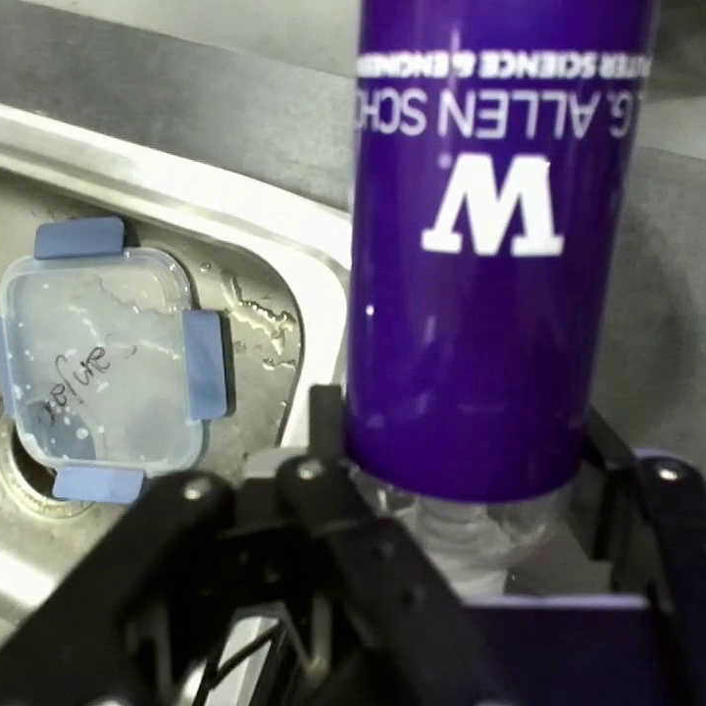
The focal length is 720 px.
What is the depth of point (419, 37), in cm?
11.2
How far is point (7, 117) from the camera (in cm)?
39.5
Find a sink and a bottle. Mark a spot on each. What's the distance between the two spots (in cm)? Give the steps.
Sink: pixel (129, 167), depth ≈ 37.1 cm
Bottle: pixel (487, 314), depth ≈ 12.1 cm
Gap across the image ≈ 15.4 cm
Depth gap = 37.1 − 12.1 = 25.0 cm
Straight-line distance = √(gap across the image² + depth gap²) = √(15.4² + 25.0²) = 29.4 cm
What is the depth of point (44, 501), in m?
0.601
